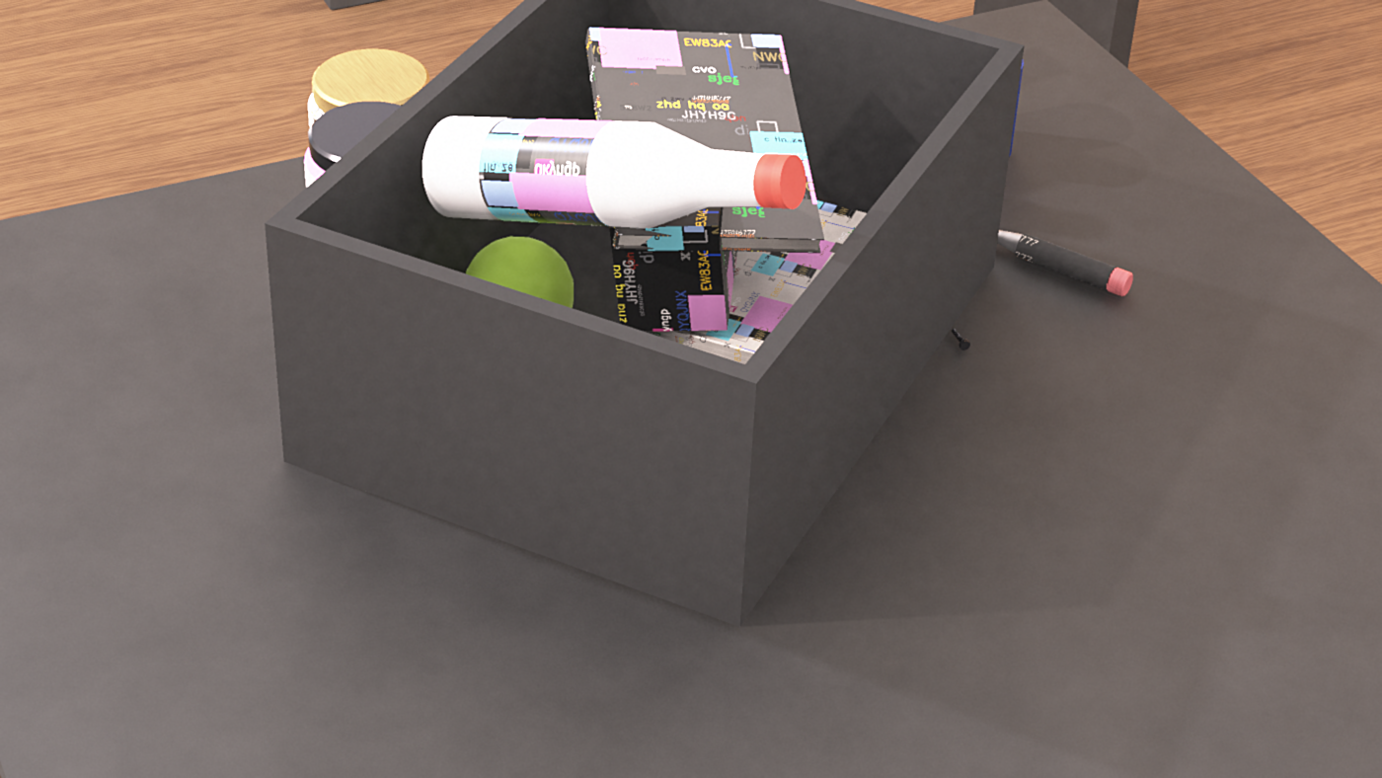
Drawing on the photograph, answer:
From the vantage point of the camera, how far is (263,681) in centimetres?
132.5

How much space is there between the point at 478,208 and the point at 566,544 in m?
0.206

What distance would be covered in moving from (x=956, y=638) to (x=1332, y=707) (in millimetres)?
206

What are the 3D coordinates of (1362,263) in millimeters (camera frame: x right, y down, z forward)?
(813, -152, 2996)

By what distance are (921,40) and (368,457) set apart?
44.6 centimetres

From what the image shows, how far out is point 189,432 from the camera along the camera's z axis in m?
1.490

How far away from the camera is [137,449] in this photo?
4.841 ft

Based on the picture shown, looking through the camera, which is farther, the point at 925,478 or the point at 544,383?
the point at 925,478

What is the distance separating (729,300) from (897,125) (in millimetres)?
215

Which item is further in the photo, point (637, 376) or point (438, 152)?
point (438, 152)

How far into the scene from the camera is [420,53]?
330.7cm

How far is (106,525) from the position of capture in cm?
142.0

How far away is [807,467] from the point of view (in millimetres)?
1401

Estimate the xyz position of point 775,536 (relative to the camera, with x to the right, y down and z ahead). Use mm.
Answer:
(47, 82, 1383)

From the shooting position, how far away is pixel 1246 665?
4.474ft

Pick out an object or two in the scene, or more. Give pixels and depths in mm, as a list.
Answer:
- marker [1067, 262]: 1646 mm

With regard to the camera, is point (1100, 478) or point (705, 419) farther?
point (1100, 478)

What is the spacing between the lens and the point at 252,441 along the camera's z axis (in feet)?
4.873
